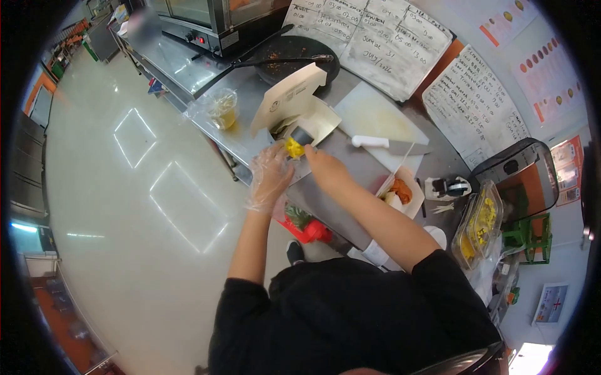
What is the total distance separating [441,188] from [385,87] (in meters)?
0.435

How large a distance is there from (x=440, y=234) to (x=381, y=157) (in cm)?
33.8

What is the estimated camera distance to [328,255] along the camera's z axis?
125.4 centimetres

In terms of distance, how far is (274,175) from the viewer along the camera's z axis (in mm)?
413

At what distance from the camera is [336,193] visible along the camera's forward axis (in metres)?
0.365

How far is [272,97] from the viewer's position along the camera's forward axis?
391 mm

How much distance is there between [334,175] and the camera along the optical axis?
1.216 ft

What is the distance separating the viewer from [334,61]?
0.559 metres

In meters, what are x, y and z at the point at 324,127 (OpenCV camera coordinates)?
(0.062, -0.185, 0.554)

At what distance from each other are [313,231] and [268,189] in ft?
2.430

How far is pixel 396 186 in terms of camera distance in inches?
19.80

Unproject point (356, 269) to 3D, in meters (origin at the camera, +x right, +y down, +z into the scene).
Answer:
(0.439, 0.672, 1.481)

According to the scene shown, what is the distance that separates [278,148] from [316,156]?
3.92 inches

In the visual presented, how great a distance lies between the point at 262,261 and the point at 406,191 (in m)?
0.429

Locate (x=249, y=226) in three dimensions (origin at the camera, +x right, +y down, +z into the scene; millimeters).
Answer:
(-113, 76, 384)

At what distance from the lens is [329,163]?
0.385 m

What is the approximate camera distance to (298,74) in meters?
0.395

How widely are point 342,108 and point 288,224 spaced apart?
28.62 inches
